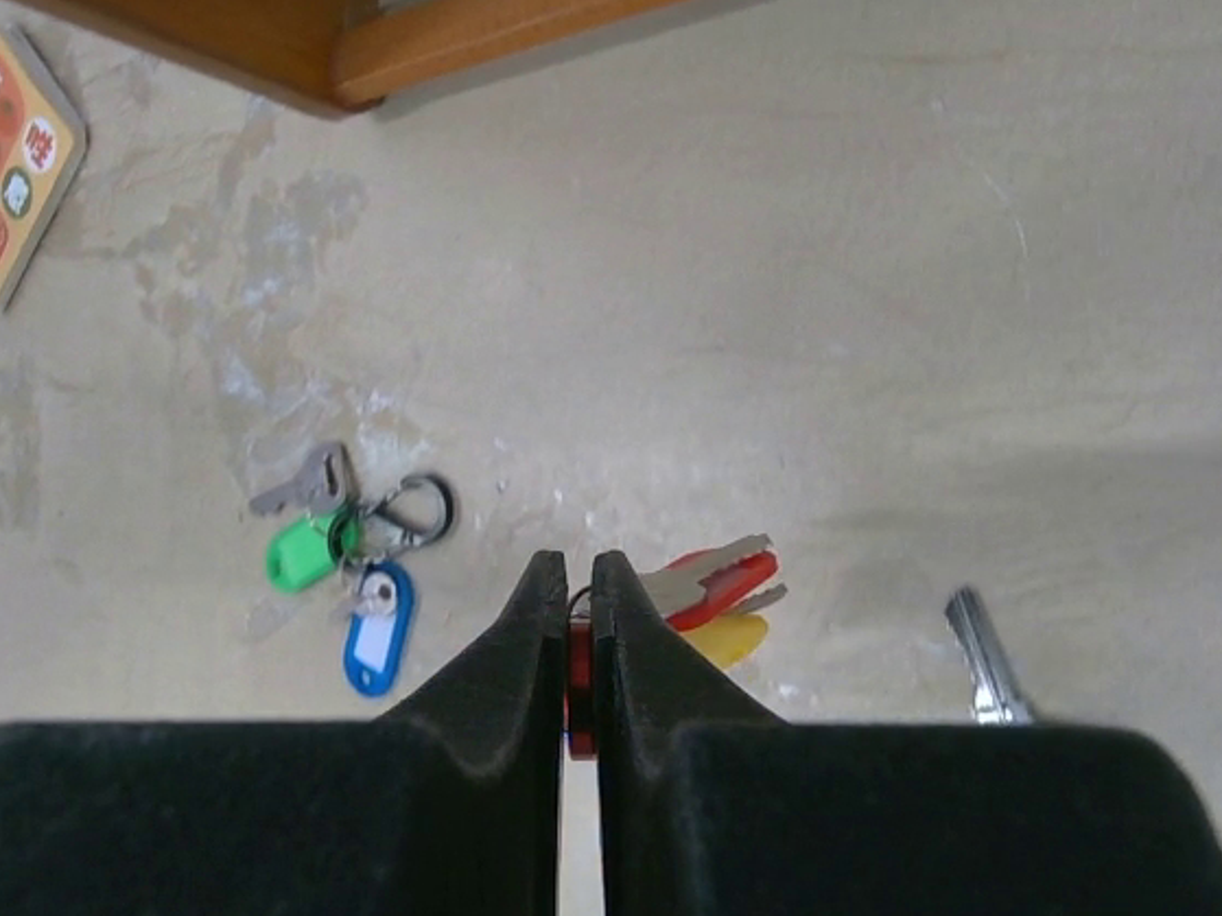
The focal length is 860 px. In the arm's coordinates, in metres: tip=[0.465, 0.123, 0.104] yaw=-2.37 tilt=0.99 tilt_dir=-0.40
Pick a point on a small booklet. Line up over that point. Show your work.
Small booklet: pixel (1, 165)
Going straight down, the gripper lands at: (753, 532)
Error right in the picture ≈ -0.335 m
Error up in the picture ≈ 0.152 m
Picture right, in the arm's axes = (cos(yaw), sin(yaw)) = (cos(-2.37), sin(-2.37)) = (-0.717, -0.697)
Picture up, in the arm's axes = (-sin(yaw), cos(yaw)) = (0.697, -0.717)
Move = error right · picture right + error up · picture up = -0.335 · (-0.717, -0.697) + 0.152 · (0.697, -0.717) = (0.346, 0.125) m
New position = tip + move = (0.465, 0.123) + (0.346, 0.125) = (0.811, 0.248) m
Distance to move = √(0.346² + 0.125²) = 0.368 m
Lined up already (within 0.02 m)? 0.368 ≥ 0.02, so no
